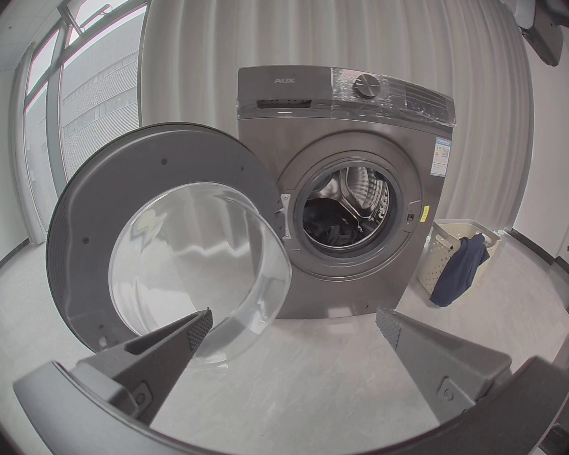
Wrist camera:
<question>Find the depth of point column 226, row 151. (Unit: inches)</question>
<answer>The depth is 10.0 in.</answer>
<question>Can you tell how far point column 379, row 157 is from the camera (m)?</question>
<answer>It's roughly 0.397 m from the lens.</answer>
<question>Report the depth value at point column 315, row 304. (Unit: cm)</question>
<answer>Looks like 63.3 cm.</answer>
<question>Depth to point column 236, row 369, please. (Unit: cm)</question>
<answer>Roughly 50.1 cm.</answer>
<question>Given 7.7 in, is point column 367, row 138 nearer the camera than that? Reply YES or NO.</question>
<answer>NO</answer>
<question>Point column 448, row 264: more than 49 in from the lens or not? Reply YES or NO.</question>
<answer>NO</answer>
